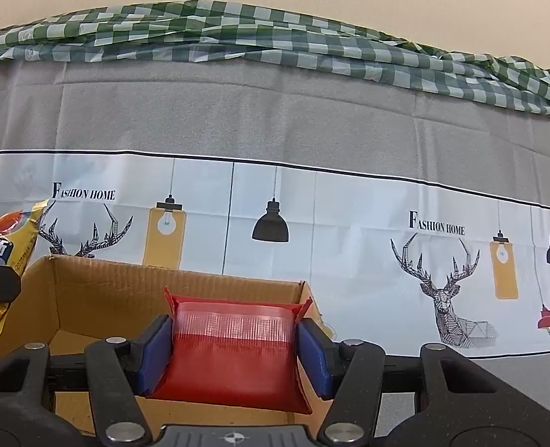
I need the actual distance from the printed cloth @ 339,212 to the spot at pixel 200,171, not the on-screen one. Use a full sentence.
Taking depth into account, the printed cloth @ 339,212 and the spot at pixel 200,171 are 23.3 centimetres apart.

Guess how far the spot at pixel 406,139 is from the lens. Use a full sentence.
Measured from the camera, the spot at pixel 406,139 is 62.5 centimetres away.

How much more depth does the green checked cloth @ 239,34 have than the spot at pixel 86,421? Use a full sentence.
The green checked cloth @ 239,34 sits deeper in the scene than the spot at pixel 86,421, by 33.5 centimetres.

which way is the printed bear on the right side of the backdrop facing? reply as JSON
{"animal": "deer", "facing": "toward the viewer", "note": "the print on the right is an antlered deer, not a bear"}

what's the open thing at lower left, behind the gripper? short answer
a cardboard box

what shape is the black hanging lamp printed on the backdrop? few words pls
dome / bell shape

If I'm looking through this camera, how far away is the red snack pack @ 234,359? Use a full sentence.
From the look of it, the red snack pack @ 234,359 is 12.1 centimetres from the camera.

